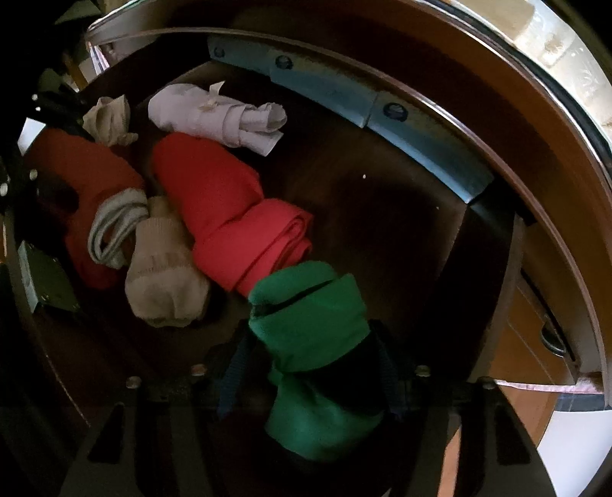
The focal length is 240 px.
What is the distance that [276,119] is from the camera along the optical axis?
0.158 m

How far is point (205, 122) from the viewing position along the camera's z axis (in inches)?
5.31

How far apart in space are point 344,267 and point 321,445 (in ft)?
0.372

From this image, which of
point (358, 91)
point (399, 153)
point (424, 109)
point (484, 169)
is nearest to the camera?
point (424, 109)

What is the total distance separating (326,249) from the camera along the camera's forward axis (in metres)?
0.164

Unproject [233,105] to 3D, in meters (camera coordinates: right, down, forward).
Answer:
(-0.053, -0.111, 0.132)

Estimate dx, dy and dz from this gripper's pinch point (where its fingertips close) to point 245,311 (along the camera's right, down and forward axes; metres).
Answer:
(-0.041, -0.006, 0.014)

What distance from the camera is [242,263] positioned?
4.58 inches

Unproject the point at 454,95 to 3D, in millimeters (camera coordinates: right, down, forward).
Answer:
(64, -74, 68)

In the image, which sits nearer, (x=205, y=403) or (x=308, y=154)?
(x=205, y=403)

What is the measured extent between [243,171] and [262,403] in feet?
0.475

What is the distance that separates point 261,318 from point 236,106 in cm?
14.1

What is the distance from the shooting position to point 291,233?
0.122m

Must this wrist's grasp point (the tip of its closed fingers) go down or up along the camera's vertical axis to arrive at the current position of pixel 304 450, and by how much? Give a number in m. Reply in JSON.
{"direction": "down", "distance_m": 0.051}

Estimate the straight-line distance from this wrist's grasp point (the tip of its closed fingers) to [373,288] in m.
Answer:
0.057

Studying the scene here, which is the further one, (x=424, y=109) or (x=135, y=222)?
(x=135, y=222)

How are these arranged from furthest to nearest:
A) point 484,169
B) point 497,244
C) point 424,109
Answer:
point 484,169 → point 497,244 → point 424,109

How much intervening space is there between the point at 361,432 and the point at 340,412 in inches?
0.57

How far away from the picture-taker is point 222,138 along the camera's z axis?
14.2 cm

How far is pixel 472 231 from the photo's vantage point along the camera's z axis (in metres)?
0.156

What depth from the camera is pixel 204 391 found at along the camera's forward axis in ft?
0.221

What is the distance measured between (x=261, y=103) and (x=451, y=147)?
0.188 metres

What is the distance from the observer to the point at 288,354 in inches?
3.89

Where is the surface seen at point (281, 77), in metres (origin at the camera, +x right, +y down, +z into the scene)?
(-0.031, -0.206, 0.200)

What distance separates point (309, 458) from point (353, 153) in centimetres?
22.3

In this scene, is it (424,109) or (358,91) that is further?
(358,91)

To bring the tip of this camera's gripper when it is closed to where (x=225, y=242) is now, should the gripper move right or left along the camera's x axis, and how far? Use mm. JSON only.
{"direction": "left", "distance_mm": 45}
